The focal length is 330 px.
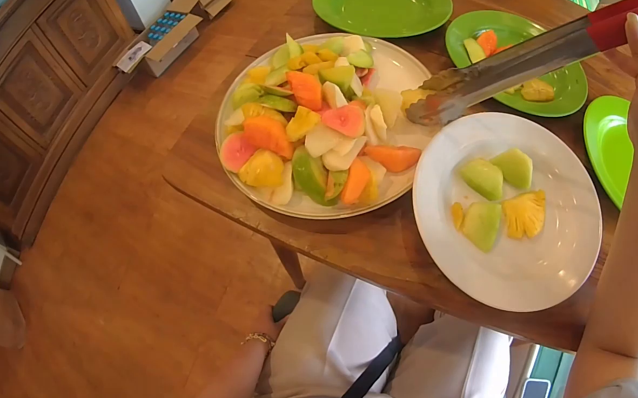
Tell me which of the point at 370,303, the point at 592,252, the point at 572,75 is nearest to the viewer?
the point at 592,252

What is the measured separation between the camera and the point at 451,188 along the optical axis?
0.317 metres

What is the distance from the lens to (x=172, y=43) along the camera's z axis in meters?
1.458

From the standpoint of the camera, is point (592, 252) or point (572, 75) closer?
point (592, 252)

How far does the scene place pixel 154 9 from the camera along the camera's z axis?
1676mm

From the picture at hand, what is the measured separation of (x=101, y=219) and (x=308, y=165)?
1.387 m

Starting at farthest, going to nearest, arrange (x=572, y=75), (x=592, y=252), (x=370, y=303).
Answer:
1. (x=370, y=303)
2. (x=572, y=75)
3. (x=592, y=252)

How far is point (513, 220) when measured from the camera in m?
0.296

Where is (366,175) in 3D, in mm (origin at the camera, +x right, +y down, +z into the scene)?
(43, -21, 299)

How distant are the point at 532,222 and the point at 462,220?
7.8 cm

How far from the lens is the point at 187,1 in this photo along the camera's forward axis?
1583 millimetres

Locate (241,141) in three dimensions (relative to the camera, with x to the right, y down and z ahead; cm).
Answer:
(-8.3, -6.0, 34.2)

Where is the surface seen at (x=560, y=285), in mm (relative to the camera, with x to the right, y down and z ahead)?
(226, 85, 247)

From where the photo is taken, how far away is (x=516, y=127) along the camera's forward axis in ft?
1.072

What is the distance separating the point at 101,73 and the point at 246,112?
5.552 ft

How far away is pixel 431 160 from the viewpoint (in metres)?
0.310

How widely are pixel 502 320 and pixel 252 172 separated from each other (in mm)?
280

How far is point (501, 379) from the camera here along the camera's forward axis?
0.435 metres

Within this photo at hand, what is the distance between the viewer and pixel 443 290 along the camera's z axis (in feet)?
0.936

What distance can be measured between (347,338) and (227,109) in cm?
35.7

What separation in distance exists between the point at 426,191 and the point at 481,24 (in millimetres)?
302

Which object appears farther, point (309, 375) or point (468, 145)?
point (309, 375)
